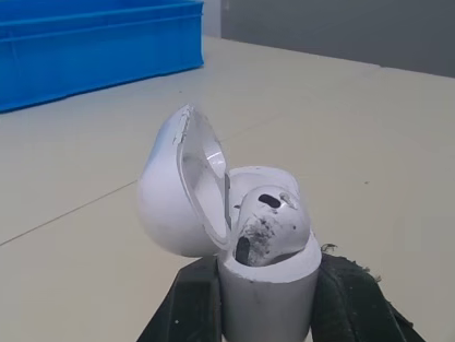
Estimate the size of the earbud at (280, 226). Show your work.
Actual size ≈ 1.3 cm
Edge pixels: (235, 226), (309, 226)
Size in the image = 309 − 235 = 74 px
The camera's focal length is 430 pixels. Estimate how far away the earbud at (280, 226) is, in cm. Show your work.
Distance = focal length × actual size / size in the image = 430 × 1.3 / 74 = 7.6 cm
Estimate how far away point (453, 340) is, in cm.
17.6
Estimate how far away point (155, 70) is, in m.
0.540
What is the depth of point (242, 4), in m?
0.837
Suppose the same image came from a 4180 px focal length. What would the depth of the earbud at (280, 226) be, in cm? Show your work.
Distance = focal length × actual size / size in the image = 4180 × 1.3 / 74 = 73.4 cm
